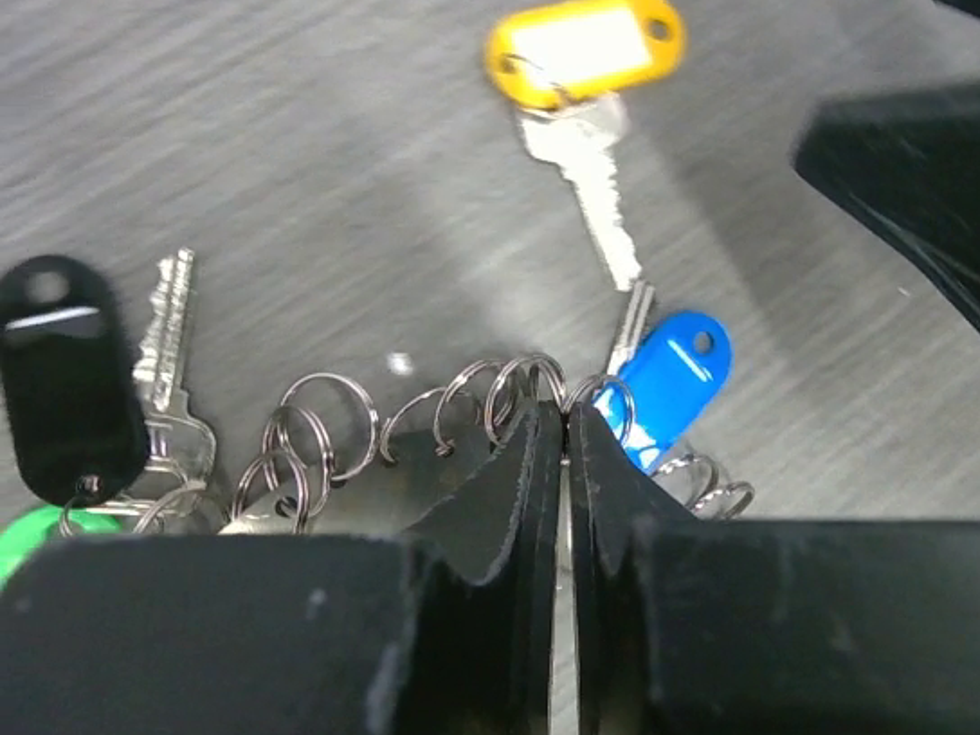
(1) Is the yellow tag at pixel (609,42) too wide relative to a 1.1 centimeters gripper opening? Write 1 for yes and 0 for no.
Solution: 1
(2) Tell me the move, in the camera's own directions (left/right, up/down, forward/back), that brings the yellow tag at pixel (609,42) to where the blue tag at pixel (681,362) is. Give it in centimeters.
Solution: 1.7 to the right, then 7.4 down, then 0.6 forward
